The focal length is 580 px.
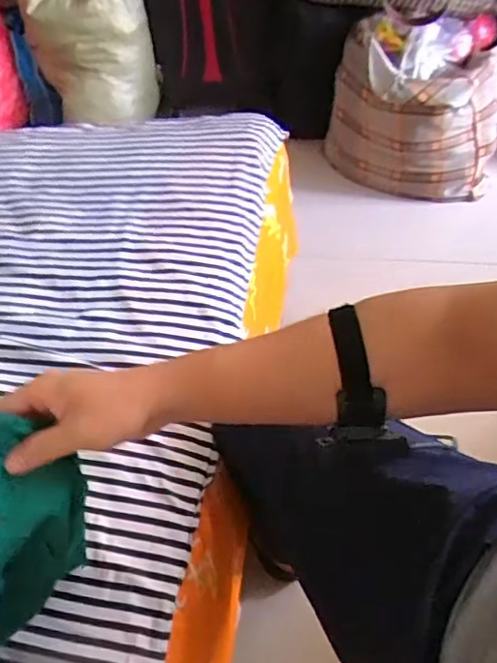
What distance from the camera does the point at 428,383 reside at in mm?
427

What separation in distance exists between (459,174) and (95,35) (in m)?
1.04

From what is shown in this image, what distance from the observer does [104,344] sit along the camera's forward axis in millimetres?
811

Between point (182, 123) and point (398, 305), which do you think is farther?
point (182, 123)

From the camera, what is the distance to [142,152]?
1058mm

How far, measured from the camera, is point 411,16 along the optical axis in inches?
57.31

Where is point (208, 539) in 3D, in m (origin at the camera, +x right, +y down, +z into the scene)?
(-0.048, 0.246, 0.671)

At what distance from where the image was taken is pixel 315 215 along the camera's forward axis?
151.6 centimetres

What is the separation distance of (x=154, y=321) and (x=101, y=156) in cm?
41.1

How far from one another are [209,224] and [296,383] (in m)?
0.56

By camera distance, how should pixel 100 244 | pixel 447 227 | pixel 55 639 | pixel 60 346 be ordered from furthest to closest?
pixel 447 227 > pixel 100 244 > pixel 60 346 > pixel 55 639

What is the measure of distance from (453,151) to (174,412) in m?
1.29

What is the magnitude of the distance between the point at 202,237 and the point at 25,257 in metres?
0.29

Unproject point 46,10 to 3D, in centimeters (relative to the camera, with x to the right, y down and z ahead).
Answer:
(-53.9, -85.3, 157.0)

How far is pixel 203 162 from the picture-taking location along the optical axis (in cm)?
102.6

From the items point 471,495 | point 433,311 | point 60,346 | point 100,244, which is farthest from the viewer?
point 100,244

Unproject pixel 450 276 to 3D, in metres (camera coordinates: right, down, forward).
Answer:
(0.491, -0.133, 1.464)

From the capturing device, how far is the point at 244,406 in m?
0.44

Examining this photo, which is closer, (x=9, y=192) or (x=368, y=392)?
(x=368, y=392)

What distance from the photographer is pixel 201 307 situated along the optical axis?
32.92 inches

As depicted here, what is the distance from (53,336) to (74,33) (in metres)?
1.13

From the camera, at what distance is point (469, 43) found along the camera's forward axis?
1.49 meters
